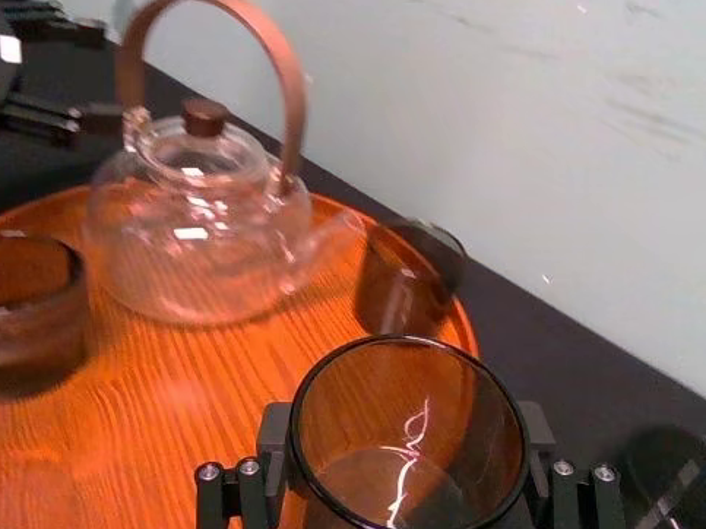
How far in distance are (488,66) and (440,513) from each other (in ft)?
1.166

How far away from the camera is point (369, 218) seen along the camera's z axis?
479 millimetres

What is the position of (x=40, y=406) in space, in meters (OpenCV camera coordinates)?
(-0.156, 0.071, 0.296)

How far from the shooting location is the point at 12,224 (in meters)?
0.400

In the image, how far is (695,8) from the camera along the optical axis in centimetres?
33.3

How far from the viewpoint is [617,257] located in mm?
417

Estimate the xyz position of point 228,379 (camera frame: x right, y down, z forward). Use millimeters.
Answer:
(-70, 65, 333)

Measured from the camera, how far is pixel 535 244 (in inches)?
18.12

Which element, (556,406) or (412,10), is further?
(412,10)

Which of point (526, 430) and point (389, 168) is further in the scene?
point (389, 168)

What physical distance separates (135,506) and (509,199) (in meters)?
0.343

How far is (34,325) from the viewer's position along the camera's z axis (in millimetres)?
267

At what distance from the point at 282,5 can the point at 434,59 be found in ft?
0.636

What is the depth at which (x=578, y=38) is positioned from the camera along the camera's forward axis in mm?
386

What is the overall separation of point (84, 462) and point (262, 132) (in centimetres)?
44.5

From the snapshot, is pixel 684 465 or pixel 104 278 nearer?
pixel 684 465

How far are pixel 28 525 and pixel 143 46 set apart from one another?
0.839 feet

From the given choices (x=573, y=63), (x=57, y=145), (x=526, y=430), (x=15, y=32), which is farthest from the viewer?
(x=573, y=63)

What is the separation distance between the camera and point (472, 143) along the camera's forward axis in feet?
1.548

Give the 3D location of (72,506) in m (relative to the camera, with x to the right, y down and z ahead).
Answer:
(-0.122, 0.105, 0.258)

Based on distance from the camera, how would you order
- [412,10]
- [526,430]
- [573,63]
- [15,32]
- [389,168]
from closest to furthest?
[526,430] → [15,32] → [573,63] → [412,10] → [389,168]

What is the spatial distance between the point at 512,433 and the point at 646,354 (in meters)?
0.306

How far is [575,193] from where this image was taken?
1.390ft
